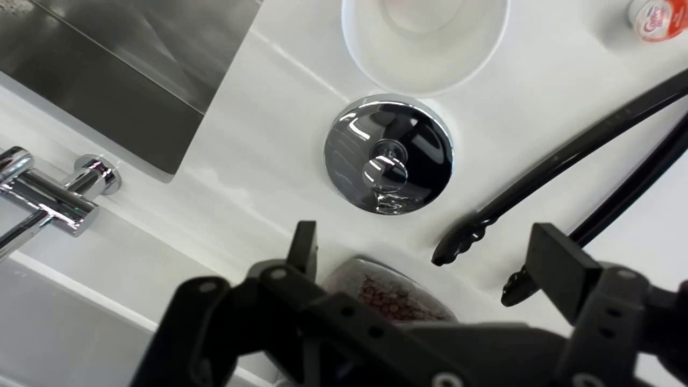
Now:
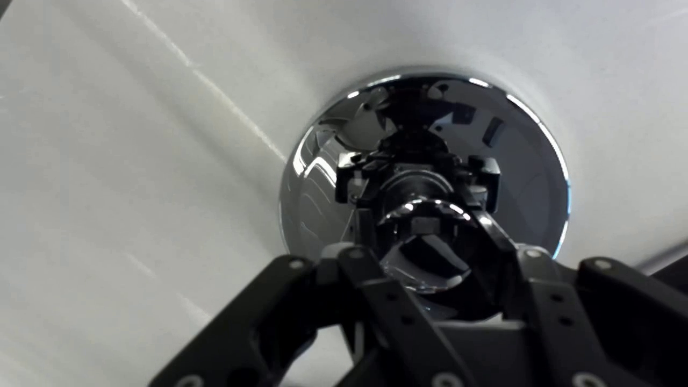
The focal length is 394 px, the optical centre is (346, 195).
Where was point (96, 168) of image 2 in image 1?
[253, 157]
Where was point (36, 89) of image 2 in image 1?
[225, 128]
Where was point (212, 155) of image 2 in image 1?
[302, 145]
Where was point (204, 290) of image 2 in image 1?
[308, 208]
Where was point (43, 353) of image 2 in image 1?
[238, 247]
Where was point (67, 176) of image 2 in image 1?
[241, 162]
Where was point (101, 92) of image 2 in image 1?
[252, 125]
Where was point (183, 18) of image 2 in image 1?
[282, 90]
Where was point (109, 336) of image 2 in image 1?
[268, 235]
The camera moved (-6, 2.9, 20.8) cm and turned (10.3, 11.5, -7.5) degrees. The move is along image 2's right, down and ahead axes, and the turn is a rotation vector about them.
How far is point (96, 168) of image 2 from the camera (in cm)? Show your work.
Match in image 1: (253, 157)
Lens distortion: small
Without the rotation = (253, 157) rotated by (-10.3, -11.5, 7.5) degrees = (166, 210)
Shift in x = 166 - 96 = 70 px
Pixels from centre = 166 - 346 = -180 px
Depth = (focal length * move right - pixels from centre * move ahead) / shift = (394 * (-6) - (-180) * 20.8) / 70 = (-2364 - (-3744)) / 70 = 1380 / 70 = 19.7 cm
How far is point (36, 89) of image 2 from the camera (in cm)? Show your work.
Match in image 1: (225, 128)
Lens distortion: small
Without the rotation = (225, 128) rotated by (-10.3, -11.5, 7.5) degrees = (141, 175)
Shift in x = 141 - 36 = 105 px
Pixels from centre = 141 - 346 = -205 px
Depth = (focal length * move right - pixels from centre * move ahead) / shift = (394 * (-6) - (-205) * 20.8) / 105 = (-2364 - (-4264)) / 105 = 1900 / 105 = 18.1 cm
